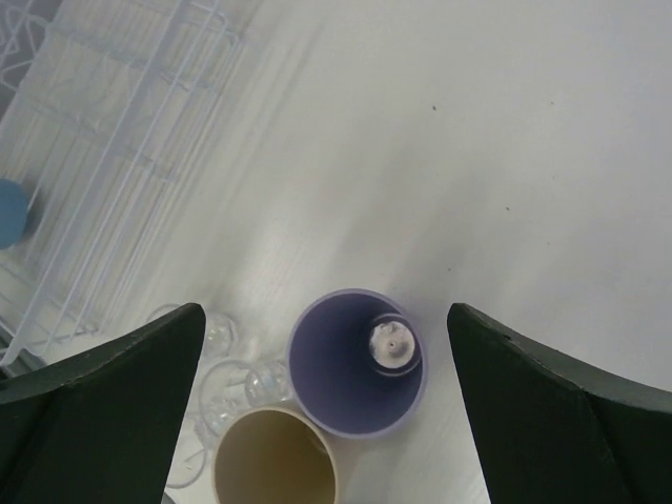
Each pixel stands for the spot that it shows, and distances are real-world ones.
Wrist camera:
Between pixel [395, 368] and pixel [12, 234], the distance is 472mm.
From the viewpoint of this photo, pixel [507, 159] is 354mm away.
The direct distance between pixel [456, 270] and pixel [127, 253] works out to 360mm.
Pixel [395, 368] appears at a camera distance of 358mm.
